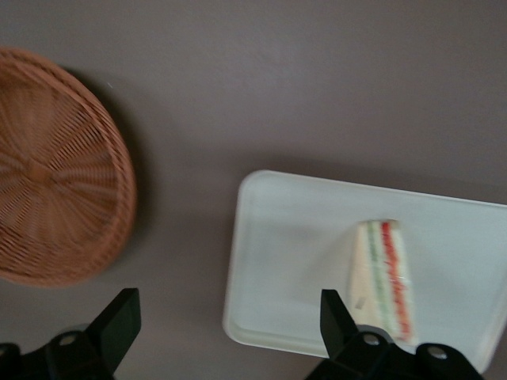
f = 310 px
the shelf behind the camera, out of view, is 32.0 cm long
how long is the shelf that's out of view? 32.0 cm long
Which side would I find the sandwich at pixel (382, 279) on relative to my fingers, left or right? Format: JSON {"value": "right"}
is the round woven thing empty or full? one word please empty
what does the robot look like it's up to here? it seems to be getting ready to move the sandwich, maybe between the tray and the basket.
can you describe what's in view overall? a plain grey-brown surface is seen from above, with a round brown woven basket on the left and a pale rectangular tray on the right. a wedge-shaped item with red, green and cream stripes, like a sandwich, sits on the tray. black gripper fingers poke in along the bottom edge.
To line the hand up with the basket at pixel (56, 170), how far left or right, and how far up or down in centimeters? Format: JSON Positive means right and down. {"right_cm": -24.8, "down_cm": -4.3}
